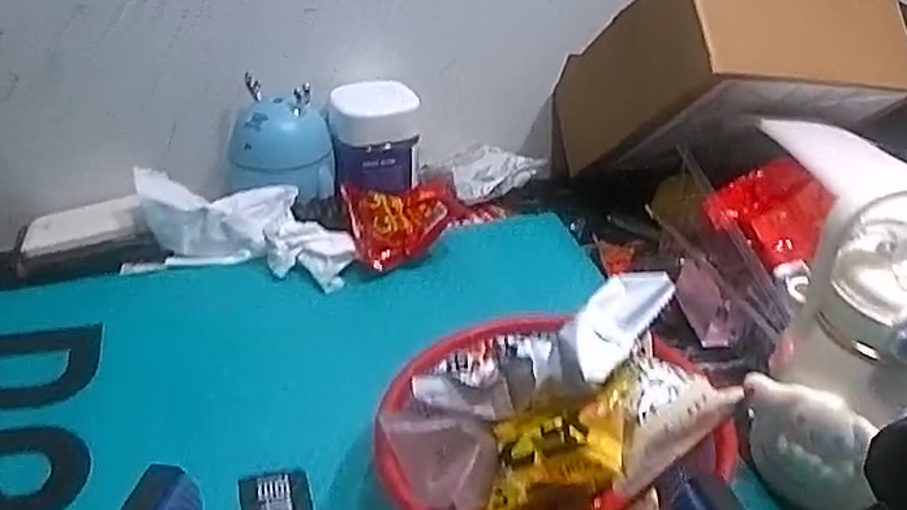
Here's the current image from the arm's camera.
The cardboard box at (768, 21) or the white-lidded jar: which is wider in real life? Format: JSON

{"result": "cardboard box"}

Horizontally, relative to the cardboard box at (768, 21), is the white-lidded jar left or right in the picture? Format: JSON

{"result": "left"}

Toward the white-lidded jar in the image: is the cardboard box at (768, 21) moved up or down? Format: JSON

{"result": "down"}

